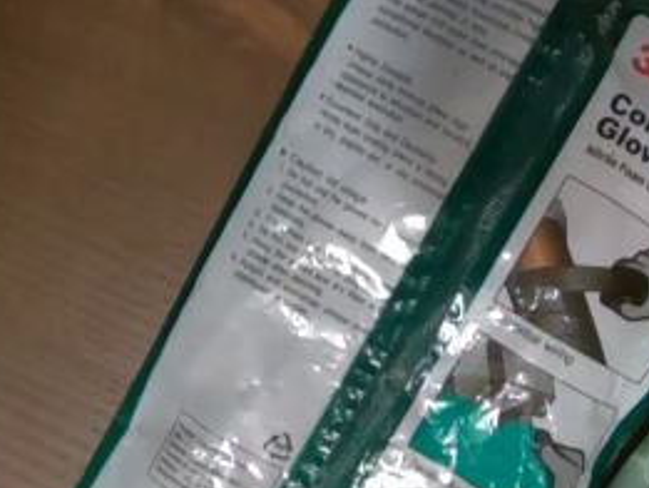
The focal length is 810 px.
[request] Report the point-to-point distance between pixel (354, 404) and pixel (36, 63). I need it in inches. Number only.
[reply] 5
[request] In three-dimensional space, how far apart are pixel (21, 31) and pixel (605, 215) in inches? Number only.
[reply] 7
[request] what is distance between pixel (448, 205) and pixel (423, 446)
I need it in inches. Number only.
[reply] 3
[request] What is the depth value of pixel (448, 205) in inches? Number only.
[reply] 8
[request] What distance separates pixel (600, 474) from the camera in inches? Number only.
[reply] 9
